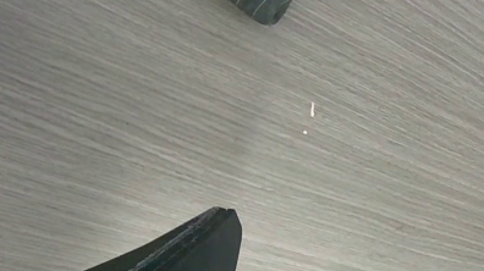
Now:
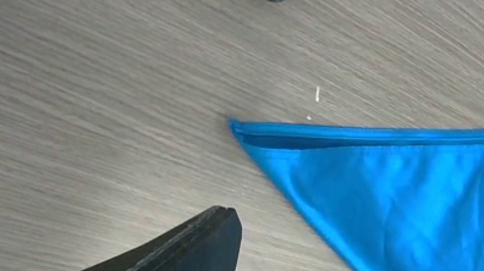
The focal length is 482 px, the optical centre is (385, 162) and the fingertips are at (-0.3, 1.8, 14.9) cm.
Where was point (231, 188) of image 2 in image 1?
[233, 201]
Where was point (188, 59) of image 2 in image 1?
[189, 81]
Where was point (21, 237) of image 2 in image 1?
[38, 251]
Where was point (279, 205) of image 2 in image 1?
[279, 216]
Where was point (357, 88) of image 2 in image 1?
[351, 103]
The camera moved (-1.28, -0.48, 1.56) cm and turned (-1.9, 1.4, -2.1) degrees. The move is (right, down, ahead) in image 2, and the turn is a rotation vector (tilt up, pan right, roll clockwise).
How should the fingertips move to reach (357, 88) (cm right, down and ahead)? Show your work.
Match in image 1: (351, 103)
Lens distortion: small
With the camera's turn undone = (351, 103) rotated by (1.9, -1.4, 2.1) degrees = (341, 85)
Shift in x = 341 - 357 = -16 px
Pixels from centre = 341 - 385 = -44 px
Depth = (focal length * move right - pixels from centre * move ahead) / shift = (482 * (-1.28) - (-44) * 1.56) / (-16) = (-616.96 - (-68.64)) / (-16) = -548.32 / (-16) = 34.3 cm
Right of the camera = (x - centre x) * depth / focal length = (357 - 385) * 34.3 / 482 = -2.0 cm
Down from the camera = (y - centre y) * depth / focal length = (88 - 162) * 34.3 / 482 = -5.3 cm
From the fingertips = (right, down, depth) - fingertips = (-2.0, -5.3, 34.3) - (-0.3, 1.8, 14.9) = (-1.7, -7.1, 19.4) cm
Would closing now pinch that exact spot? no
